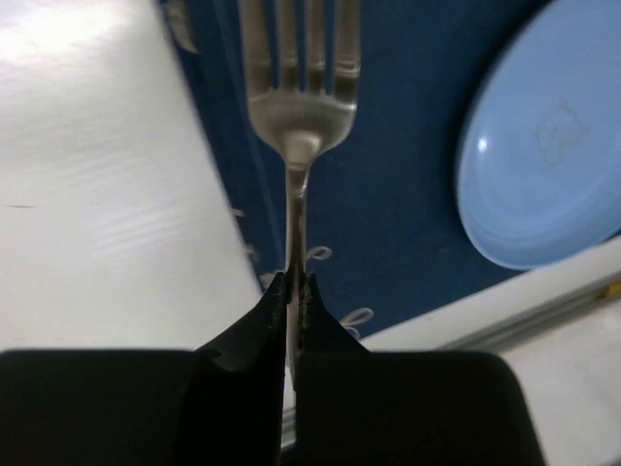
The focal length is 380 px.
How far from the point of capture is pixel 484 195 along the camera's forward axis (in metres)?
0.28

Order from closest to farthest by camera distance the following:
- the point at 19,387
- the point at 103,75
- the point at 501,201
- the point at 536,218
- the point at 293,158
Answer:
the point at 19,387
the point at 293,158
the point at 103,75
the point at 501,201
the point at 536,218

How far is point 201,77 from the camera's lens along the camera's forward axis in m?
0.18

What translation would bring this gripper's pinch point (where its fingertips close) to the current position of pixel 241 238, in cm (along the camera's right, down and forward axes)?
(-3.7, -1.6, 8.8)

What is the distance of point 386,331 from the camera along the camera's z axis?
32.4 centimetres

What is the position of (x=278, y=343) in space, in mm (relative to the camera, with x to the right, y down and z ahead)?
(-7, 23, 82)

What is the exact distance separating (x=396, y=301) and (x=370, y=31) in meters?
0.20

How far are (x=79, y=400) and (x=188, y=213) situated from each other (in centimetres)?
19.6

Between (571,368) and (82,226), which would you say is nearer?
(82,226)

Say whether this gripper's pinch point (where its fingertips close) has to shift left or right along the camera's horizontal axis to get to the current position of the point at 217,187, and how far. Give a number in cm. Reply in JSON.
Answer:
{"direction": "left", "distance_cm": 4.7}

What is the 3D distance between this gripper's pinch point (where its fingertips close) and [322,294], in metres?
0.13

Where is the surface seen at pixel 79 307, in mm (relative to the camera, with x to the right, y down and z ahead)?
(-140, 43, 229)

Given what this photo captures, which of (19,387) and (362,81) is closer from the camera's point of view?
(19,387)

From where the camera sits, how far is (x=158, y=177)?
0.668 ft

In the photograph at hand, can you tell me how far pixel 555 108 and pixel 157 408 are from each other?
303 millimetres

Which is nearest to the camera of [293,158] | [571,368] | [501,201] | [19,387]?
[19,387]

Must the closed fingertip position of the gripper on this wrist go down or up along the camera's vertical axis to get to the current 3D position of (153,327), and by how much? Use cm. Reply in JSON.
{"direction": "down", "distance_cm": 4.4}

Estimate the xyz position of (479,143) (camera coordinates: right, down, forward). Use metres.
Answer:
(0.111, -0.061, 0.250)

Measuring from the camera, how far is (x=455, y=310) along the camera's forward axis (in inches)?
13.35

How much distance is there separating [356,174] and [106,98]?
0.460ft

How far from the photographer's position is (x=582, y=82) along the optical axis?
0.25m

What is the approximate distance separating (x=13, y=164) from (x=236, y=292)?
0.460 ft

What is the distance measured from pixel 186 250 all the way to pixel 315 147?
147mm

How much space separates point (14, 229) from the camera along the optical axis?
19.5cm

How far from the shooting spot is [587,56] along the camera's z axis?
24.0 centimetres

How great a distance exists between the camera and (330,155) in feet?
0.74
